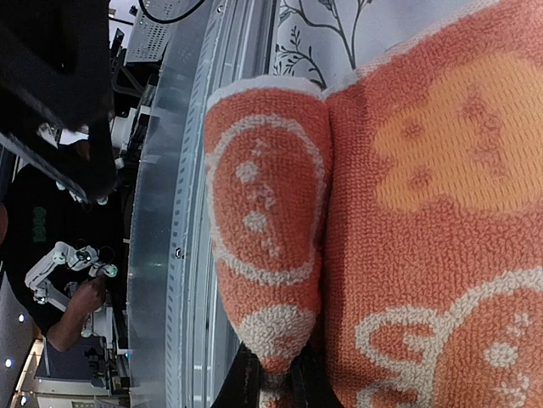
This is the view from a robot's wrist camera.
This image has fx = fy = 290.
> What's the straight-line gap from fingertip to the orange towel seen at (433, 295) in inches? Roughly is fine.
2 inches
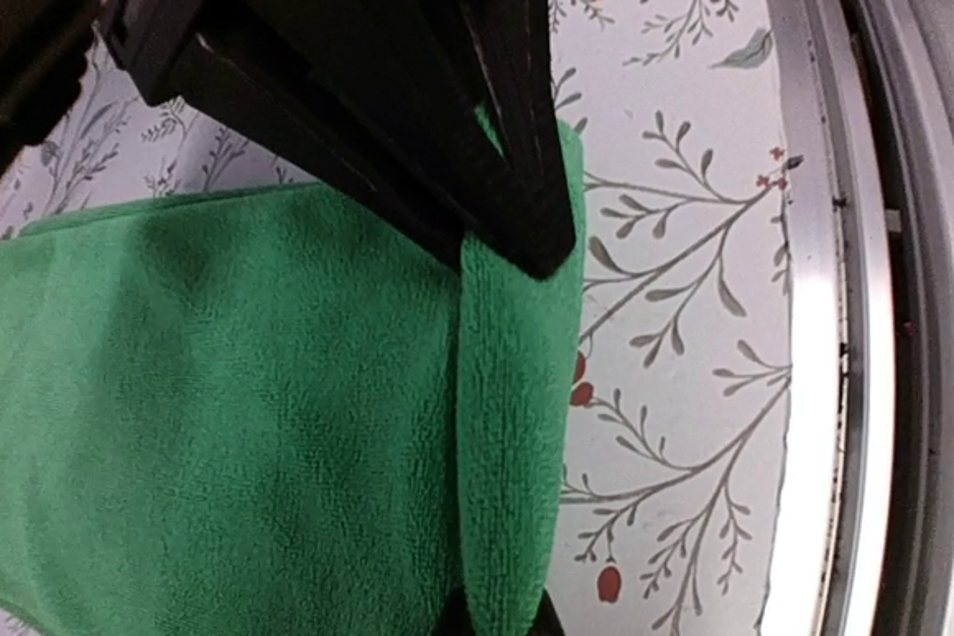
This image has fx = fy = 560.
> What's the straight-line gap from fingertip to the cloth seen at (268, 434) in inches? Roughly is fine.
3 inches
